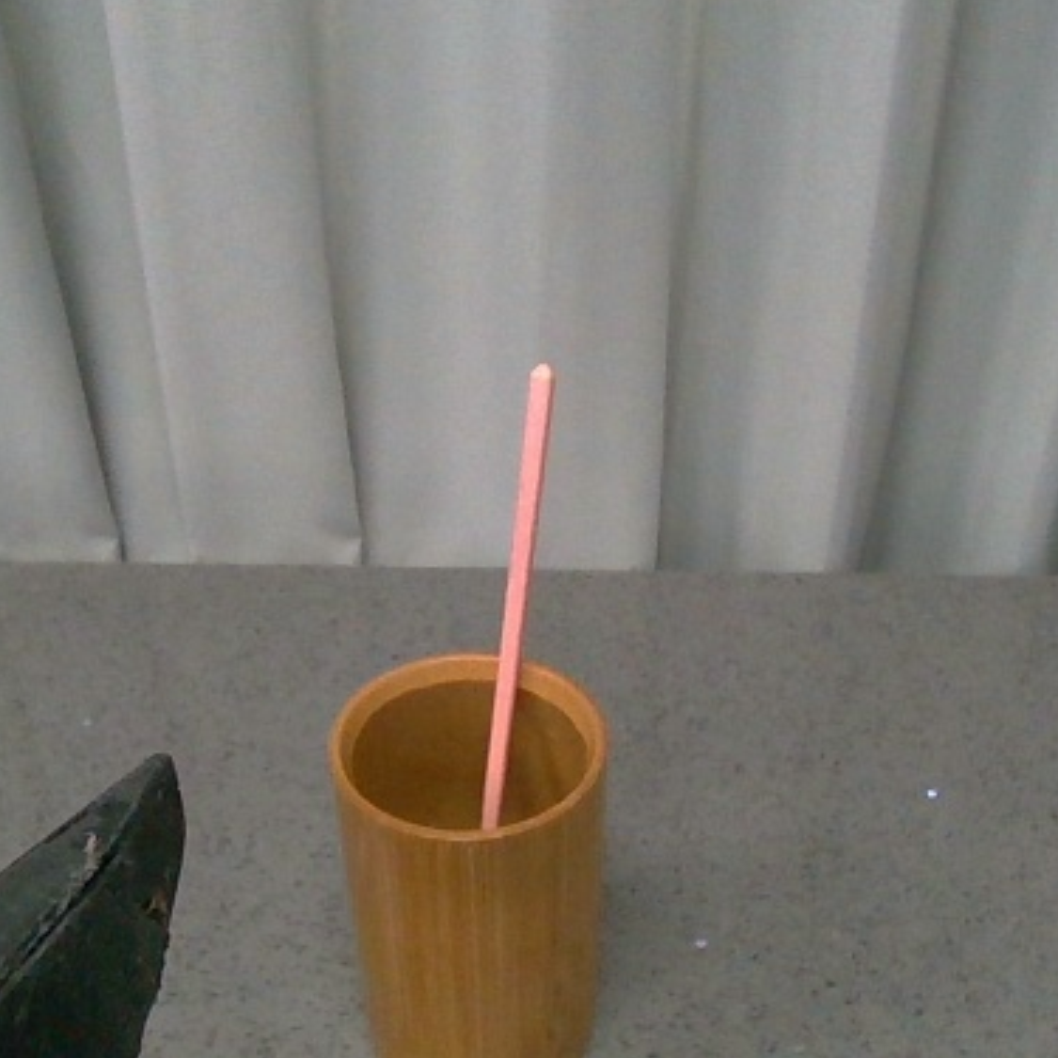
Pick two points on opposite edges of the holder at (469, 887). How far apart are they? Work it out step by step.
Physical size ~ 7.5 cm
Edges: (348, 884), (599, 884)
Apparent size = 599 - 348 = 251 px
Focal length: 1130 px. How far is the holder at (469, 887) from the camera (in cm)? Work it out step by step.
Depth = focal length * physical size / apparent size = 1130 * 7.5 / 251 = 33.8 cm
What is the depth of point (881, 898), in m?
0.447
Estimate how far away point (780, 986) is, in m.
0.412
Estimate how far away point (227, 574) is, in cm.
64.7
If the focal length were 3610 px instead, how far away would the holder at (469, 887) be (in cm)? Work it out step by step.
Depth = focal length * physical size / apparent size = 3610 * 7.5 / 251 = 107.9 cm
